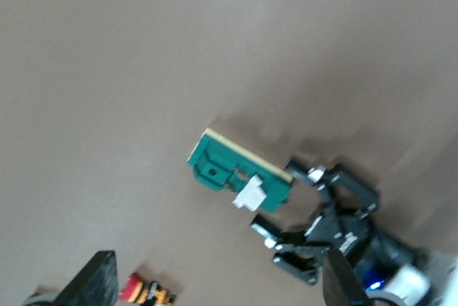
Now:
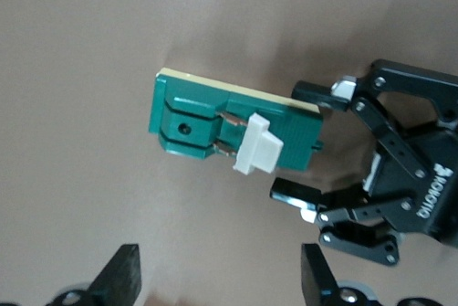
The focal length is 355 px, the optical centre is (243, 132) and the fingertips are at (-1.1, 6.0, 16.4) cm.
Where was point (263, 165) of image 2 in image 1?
[251, 205]
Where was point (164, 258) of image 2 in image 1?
[161, 241]
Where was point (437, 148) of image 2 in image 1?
[351, 225]
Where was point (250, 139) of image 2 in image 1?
[248, 188]
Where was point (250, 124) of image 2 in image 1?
[251, 181]
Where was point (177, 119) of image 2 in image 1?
[210, 165]
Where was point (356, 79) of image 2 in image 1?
[325, 169]
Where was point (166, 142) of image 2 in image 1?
[198, 175]
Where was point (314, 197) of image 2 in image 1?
[276, 233]
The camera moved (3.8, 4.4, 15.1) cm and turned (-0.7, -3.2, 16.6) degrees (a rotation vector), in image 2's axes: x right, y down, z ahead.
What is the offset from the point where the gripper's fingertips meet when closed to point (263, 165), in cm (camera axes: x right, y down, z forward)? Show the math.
Same point in image 1: (251, 205)
Lens distortion: small
With the camera's turn undone = (251, 205) rotated by (0.7, 3.2, -16.6) degrees = (291, 193)
Parallax in x = 291 - 263 = 28 px
Pixels from centre = 291 - 243 = 48 px
Depth = (focal length * move right - pixels from centre * move ahead) / parallax = (355 * 3.8 - 48 * 15.1) / 28 = (1349 - 724.8) / 28 = 624.2 / 28 = 22.3 cm
Right of the camera = (x - centre x) * depth / focal length = (263 - 243) * 22.3 / 355 = 1.3 cm
Down from the camera = (y - centre y) * depth / focal length = (165 - 132) * 22.3 / 355 = 2.1 cm
Offset = (right, down, depth) - fingertips = (1.3, 2.1, 22.3) - (-1.1, 6.0, 16.4) = (2.4, -3.9, 5.9) cm
Between the fingers? no
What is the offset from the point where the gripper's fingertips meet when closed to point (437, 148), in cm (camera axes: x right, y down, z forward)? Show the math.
Same point in image 1: (351, 225)
Lens distortion: small
With the camera's turn undone = (351, 225) rotated by (0.7, 3.2, -16.6) degrees = (395, 184)
Parallax in x = 395 - 437 = -42 px
Pixels from centre = 395 - 243 = 152 px
Depth = (focal length * move right - pixels from centre * move ahead) / parallax = (355 * 3.8 - 152 * 15.1) / (-42) = (1349 - 2295.2) / (-42) = -946.2 / (-42) = 22.5 cm
Right of the camera: about 12.4 cm
Down from the camera: about 1.0 cm
Offset = (right, down, depth) - fingertips = (12.4, 1.0, 22.5) - (-1.1, 6.0, 16.4) = (13.5, -5.0, 6.1) cm
Between the fingers? no
